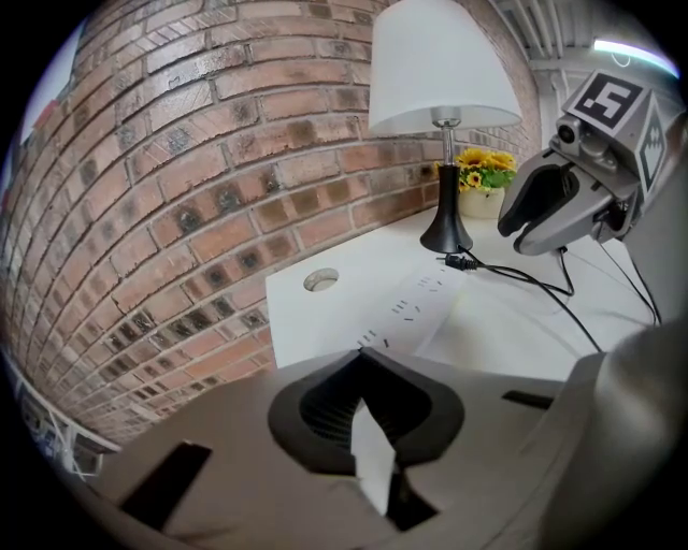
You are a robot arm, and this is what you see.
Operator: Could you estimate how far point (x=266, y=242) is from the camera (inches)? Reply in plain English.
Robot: Point (x=266, y=242) appears at a camera distance of 10.8 inches.
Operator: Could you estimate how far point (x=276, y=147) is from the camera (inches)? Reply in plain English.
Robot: Point (x=276, y=147) appears at a camera distance of 8.5 inches.
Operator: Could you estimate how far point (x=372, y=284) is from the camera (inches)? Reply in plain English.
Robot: Point (x=372, y=284) appears at a camera distance of 8.9 inches.
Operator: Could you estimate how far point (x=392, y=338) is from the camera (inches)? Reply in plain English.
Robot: Point (x=392, y=338) appears at a camera distance of 5.0 inches.
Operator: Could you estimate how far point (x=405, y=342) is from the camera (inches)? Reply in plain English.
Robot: Point (x=405, y=342) appears at a camera distance of 4.9 inches.
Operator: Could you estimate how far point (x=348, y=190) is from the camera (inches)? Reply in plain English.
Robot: Point (x=348, y=190) appears at a camera distance of 12.4 inches.
